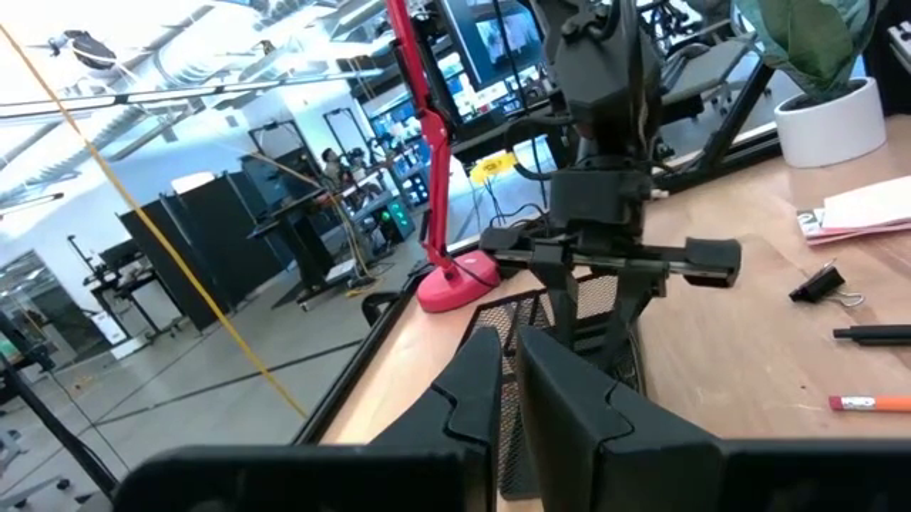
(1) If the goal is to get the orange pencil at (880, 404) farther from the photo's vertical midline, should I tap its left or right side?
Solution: Left.
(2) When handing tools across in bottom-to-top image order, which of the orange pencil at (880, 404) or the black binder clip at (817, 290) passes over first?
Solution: The orange pencil.
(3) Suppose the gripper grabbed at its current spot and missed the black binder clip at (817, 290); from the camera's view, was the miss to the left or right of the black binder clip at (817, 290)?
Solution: Left.
